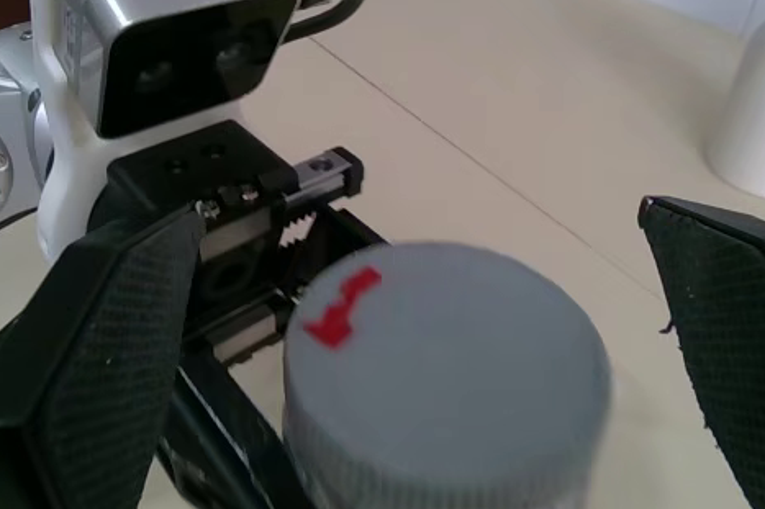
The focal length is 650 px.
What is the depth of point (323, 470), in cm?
8.9
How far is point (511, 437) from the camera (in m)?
0.082
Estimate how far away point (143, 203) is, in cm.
14.5
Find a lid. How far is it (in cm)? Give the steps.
Location: (448, 370)
Opposite edges: (285, 384), (610, 384)
Size in pixels = 610 − 285 = 325 px
True size ≈ 4.6 cm
Depth = focal length × true size ÷ size in pixels = 650 × 4.6 ÷ 325 = 9.2 cm
